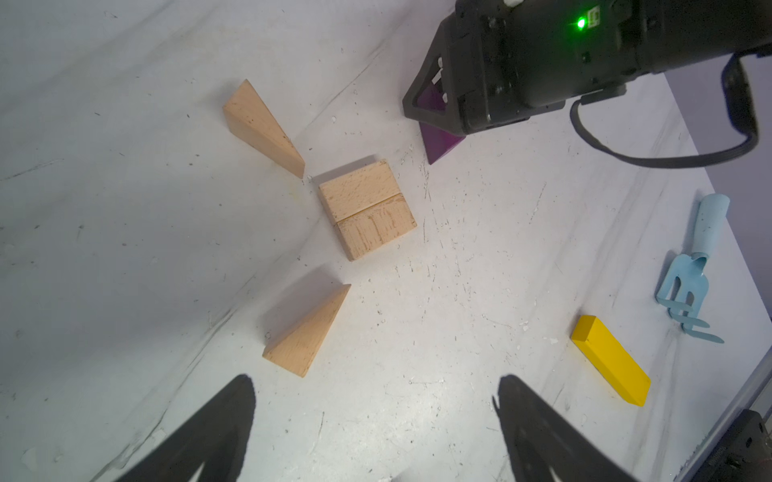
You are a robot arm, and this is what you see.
Relative to the gripper, the purple wedge at column 440, row 142 is on the right.
In gripper coordinates, the offset from the fingertips to the tan wedge at column 263, row 127 is 7.7 cm left, 6.8 cm up and 12.7 cm forward.
In the pointing direction, the distance still to close between the jaws and the purple wedge at column 440, row 142 is 18.5 cm.
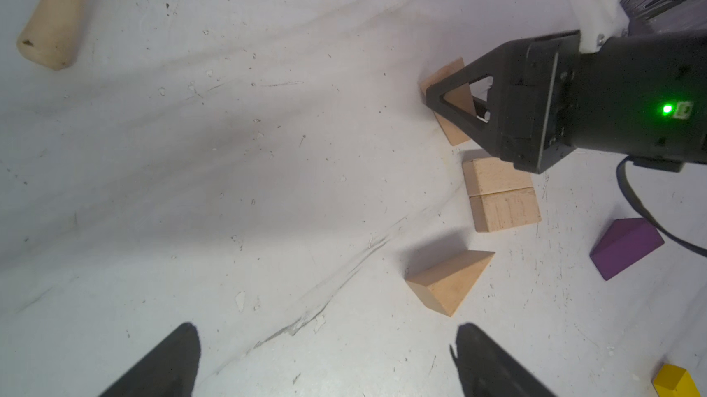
Relative to the gripper, the purple wedge at column 624, row 247 is on the right.
In the pointing direction, the distance still to close between the jaws and the purple wedge at column 624, row 247 is 15.0 cm.
